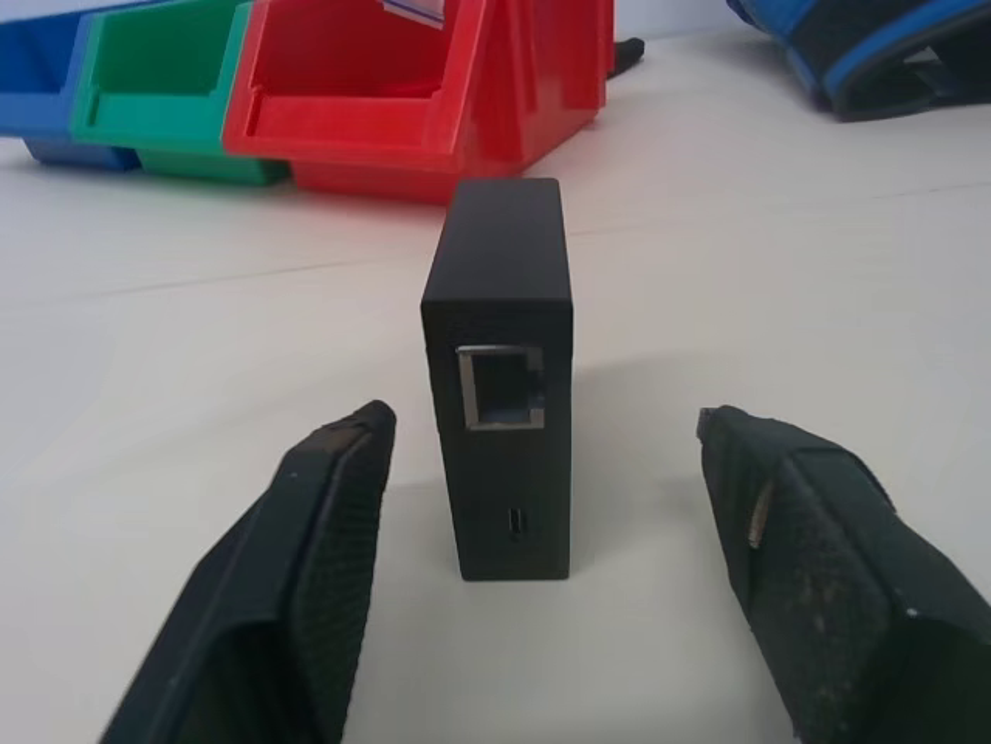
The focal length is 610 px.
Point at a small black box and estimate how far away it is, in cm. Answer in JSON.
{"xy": [497, 309], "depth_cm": 8.2}
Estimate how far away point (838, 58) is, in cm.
28.7
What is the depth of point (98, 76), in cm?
34.3
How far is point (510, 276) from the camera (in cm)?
8.8
